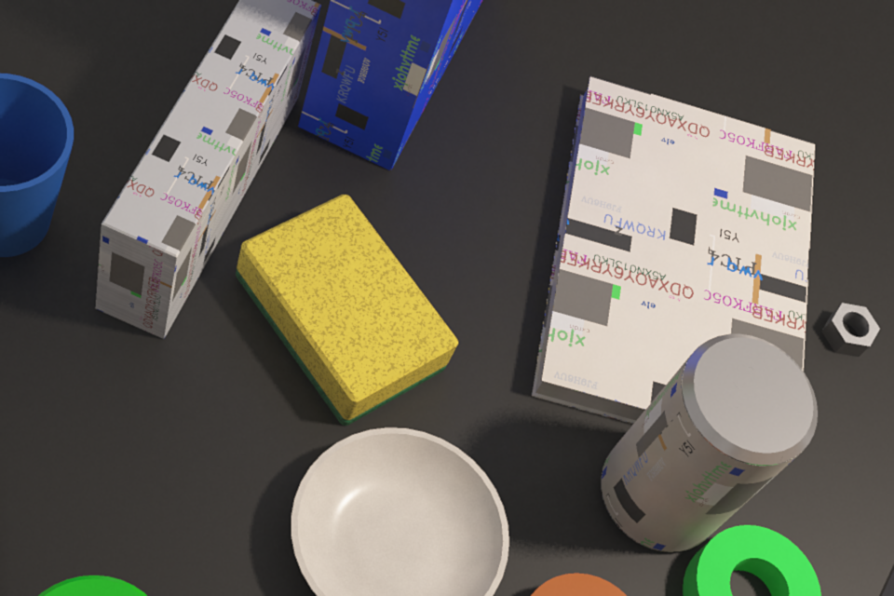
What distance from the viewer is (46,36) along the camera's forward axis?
0.82 meters

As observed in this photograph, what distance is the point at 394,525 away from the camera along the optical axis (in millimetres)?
722

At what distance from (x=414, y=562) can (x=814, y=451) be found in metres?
0.24

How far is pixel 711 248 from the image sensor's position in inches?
32.84

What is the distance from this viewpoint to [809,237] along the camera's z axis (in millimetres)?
856

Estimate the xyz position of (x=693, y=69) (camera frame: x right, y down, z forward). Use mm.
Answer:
(155, -144, 925)

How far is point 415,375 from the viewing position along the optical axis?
0.75 m

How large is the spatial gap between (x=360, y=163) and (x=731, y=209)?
0.22 m

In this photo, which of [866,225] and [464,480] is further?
[866,225]

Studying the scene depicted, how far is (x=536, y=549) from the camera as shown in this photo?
0.74m

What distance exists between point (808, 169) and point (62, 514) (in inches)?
18.71

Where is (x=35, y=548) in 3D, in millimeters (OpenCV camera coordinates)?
(-190, 116, 679)

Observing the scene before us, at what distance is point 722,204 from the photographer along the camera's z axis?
2.794 feet

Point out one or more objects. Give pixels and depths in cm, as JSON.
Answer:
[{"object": "bowl", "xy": [399, 520], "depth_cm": 72.4}, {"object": "sponge", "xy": [345, 308], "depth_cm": 74.4}]

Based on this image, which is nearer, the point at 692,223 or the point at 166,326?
the point at 166,326

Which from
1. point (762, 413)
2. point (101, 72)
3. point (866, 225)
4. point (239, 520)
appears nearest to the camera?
point (762, 413)

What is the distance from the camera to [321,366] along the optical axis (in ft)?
2.40

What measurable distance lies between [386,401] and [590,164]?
0.19m
